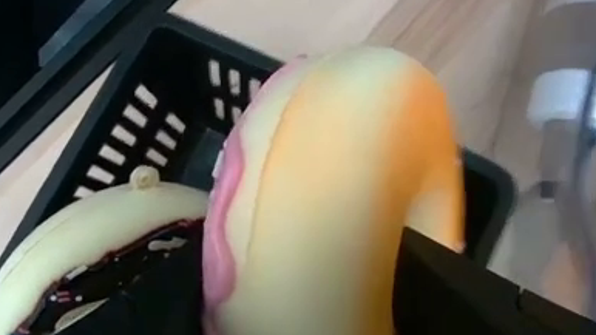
The black basket located at (132, 111) has a depth from the camera of 161 mm.
In camera coordinates, the point at (284, 164) has a depth of 85 mm.
The actual distance between the point at (189, 280) and the point at (402, 153) is close to 45 mm.
